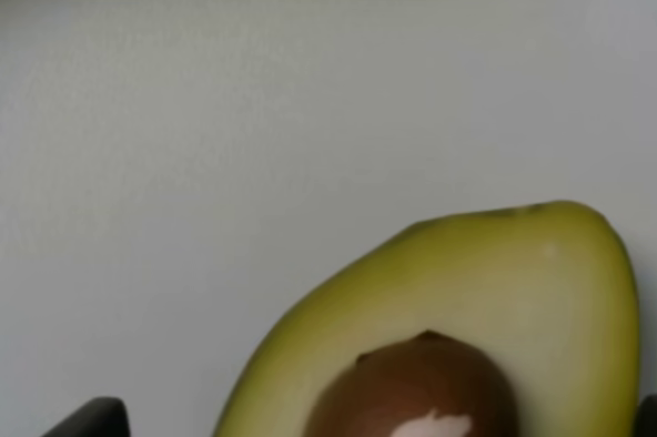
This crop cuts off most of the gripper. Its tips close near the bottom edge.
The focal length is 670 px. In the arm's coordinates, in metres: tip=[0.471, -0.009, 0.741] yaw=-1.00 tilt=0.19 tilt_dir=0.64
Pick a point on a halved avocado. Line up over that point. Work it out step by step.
Halved avocado: at (467, 345)
Going straight down, the gripper lands at: (378, 422)
Gap right in the picture ≈ 0.016 m
Gap up in the picture ≈ 0.015 m
Picture right, in the arm's axes = (cos(yaw), sin(yaw)) = (cos(-1.00), sin(-1.00)) = (0.540, -0.841)
Picture up, in the arm's axes = (-sin(yaw), cos(yaw)) = (0.841, 0.540)
Move = gap right × picture right + gap up × picture up = 0.016 × (0.540, -0.841) + 0.015 × (0.841, 0.540) = (0.021, -0.005) m
Goal = tip + move = (0.471, -0.009) + (0.021, -0.005) = (0.492, -0.014) m
Length of the move = √(0.021² + (-0.005)²) = 0.022 m
Lined up before moving (within 0.02 m)? 0.022 ≥ 0.02, so no
